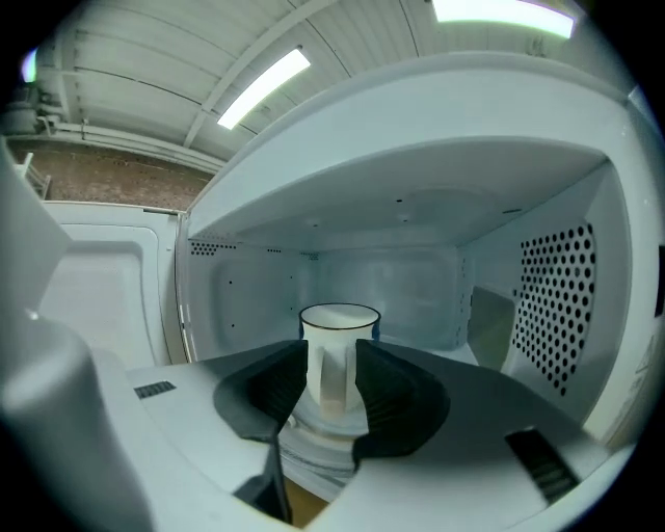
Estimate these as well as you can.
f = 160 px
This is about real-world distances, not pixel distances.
spatial distance point (262, 328) to point (249, 340): 2.8 cm.
camera depth of point (249, 340): 22.2 cm.
distant one of point (202, 223), point (233, 293): Point (233, 293).
more remote of point (221, 293) and point (262, 328): Point (262, 328).
3D distance between point (241, 280) and point (202, 223): 10.9 cm.
point (243, 282) distance from viewpoint: 21.8 cm.
point (241, 280) z-depth: 21.6 cm.
point (221, 293) to point (233, 293) dist: 1.7 cm.
